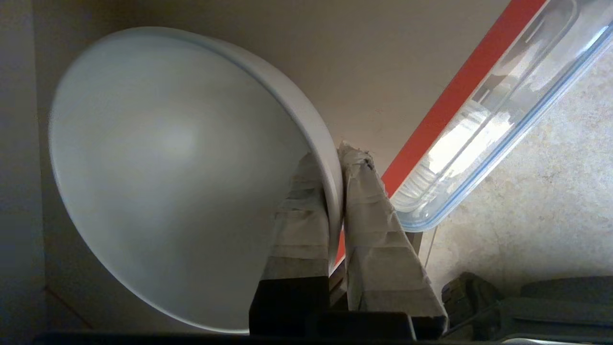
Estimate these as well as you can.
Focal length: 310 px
The depth of the spot at (453, 173) minus the depth of the spot at (126, 203) comes out to 17.4 centimeters.
The depth of the spot at (54, 52) minus the depth of the spot at (254, 32) comes out to 6.2 centimeters.
The depth of the spot at (487, 247) minus the depth of the spot at (518, 88) comes out to 34.3 centimeters.
A straight line from the spot at (254, 32) to the spot at (409, 40) would be 7.2 centimeters long.
Along the camera's viewing axis, the spot at (409, 40) is 12.1 centimeters out.
The segment joining the spot at (518, 88) and the spot at (453, 173) has a length of 9.7 centimeters.
